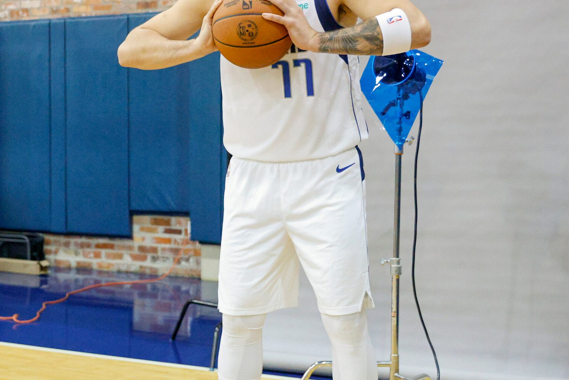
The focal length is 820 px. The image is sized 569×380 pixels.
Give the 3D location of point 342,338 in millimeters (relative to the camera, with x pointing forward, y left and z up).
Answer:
(2160, -150, -390)

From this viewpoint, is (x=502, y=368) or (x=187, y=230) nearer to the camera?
(x=502, y=368)

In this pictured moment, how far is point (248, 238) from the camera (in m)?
2.19

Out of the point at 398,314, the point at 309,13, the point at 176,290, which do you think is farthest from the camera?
the point at 176,290

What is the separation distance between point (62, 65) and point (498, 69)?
3.83m

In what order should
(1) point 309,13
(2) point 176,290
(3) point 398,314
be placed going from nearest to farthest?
(1) point 309,13 → (3) point 398,314 → (2) point 176,290

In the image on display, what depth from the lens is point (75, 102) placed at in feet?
20.6

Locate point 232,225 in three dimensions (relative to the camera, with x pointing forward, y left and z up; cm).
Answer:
(222, 14, -10)

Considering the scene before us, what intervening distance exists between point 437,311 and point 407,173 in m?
0.62

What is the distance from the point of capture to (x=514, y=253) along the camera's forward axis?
11.7 feet

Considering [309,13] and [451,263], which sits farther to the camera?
[451,263]

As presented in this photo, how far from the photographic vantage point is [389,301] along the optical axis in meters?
3.67

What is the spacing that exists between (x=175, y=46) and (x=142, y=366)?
1.97 m

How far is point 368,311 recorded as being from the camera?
3.69 metres

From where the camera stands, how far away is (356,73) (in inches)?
90.5

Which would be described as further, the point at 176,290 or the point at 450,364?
the point at 176,290

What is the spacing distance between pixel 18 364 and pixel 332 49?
94.7 inches

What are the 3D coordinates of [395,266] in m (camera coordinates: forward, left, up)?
(3.02, -0.40, -0.28)

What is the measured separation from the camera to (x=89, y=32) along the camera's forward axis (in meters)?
6.20

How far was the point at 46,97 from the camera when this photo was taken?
635 centimetres

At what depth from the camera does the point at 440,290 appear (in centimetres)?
366

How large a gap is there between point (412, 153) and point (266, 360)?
3.68 ft

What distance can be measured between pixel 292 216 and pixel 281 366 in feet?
5.38
